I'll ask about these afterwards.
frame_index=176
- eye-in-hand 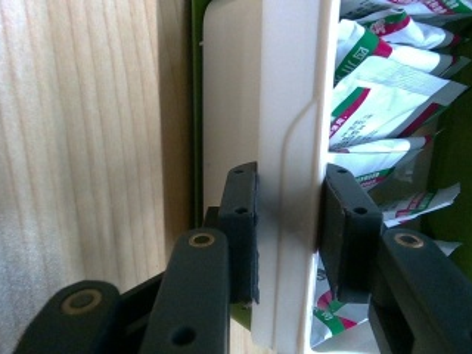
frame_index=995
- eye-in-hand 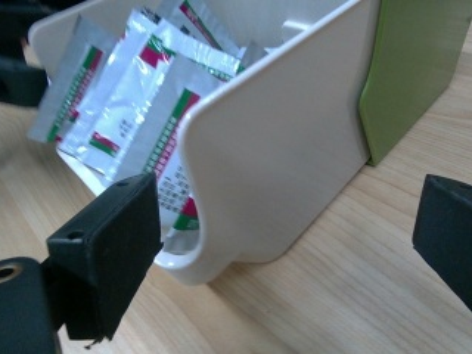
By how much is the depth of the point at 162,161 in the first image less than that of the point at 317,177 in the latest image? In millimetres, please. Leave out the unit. 37
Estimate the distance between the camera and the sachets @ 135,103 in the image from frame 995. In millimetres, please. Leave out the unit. 157
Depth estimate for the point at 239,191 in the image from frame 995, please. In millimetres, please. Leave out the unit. 119
